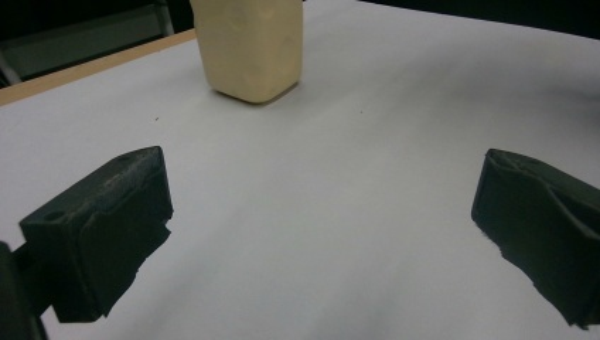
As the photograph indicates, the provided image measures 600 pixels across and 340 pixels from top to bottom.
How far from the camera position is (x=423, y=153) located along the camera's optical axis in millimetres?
250

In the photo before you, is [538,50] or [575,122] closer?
[575,122]

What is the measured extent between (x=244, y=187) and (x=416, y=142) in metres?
0.150

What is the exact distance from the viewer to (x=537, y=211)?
6.7 centimetres

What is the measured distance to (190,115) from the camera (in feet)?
0.960

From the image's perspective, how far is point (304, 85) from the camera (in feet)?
1.112

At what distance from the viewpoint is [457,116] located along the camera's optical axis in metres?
0.292

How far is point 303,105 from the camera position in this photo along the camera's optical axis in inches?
12.10

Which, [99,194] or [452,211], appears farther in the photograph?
[452,211]

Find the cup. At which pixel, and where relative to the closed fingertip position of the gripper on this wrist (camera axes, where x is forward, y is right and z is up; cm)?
[249,46], offset (14.9, -5.3, 10.7)

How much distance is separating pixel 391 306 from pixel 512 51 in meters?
0.426

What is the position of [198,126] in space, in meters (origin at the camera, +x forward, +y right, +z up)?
(0.278, -0.092, 0.039)

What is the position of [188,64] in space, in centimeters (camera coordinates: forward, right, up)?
(38.1, -13.9, 13.2)

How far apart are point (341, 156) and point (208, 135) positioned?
0.117m

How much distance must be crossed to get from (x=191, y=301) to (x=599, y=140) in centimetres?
34.6

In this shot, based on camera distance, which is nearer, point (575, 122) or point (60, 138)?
point (60, 138)

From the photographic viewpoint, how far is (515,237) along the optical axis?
0.073m

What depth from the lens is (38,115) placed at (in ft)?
0.957
